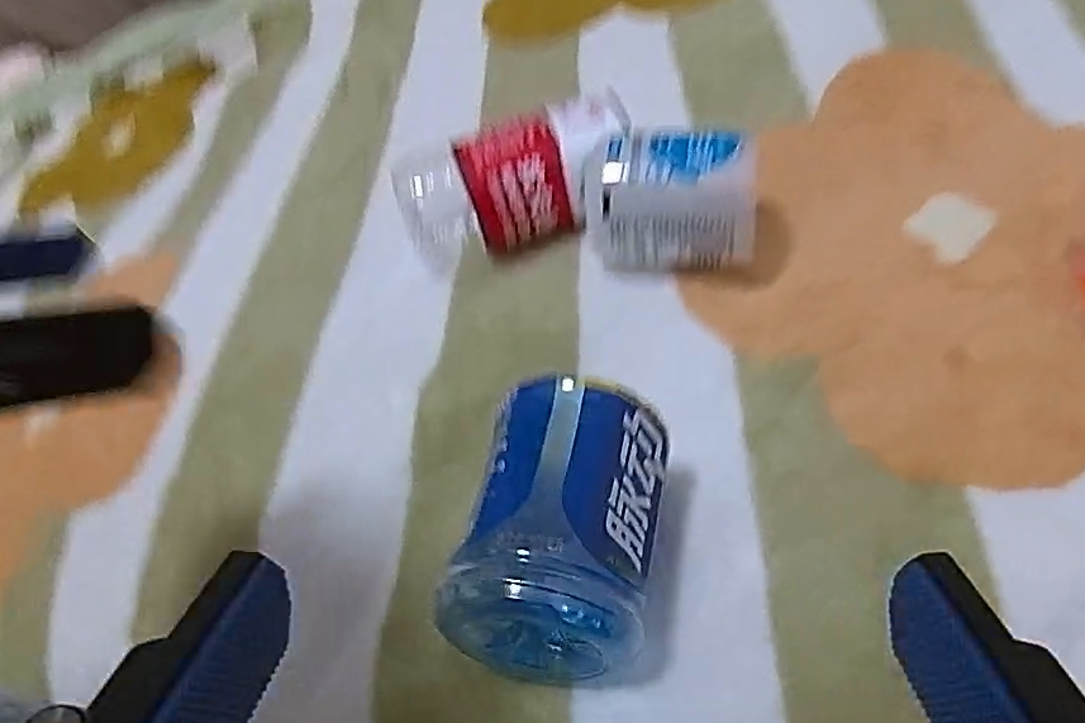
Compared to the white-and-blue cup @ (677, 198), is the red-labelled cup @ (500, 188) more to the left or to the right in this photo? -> Left
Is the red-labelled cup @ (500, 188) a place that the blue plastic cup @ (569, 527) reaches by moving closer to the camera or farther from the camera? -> Farther
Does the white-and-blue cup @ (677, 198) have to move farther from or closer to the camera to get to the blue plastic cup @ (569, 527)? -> Closer
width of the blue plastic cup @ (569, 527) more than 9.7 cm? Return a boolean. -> False
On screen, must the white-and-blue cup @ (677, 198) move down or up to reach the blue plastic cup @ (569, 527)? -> Down
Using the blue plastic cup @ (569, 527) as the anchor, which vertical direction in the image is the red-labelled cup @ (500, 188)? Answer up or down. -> Up
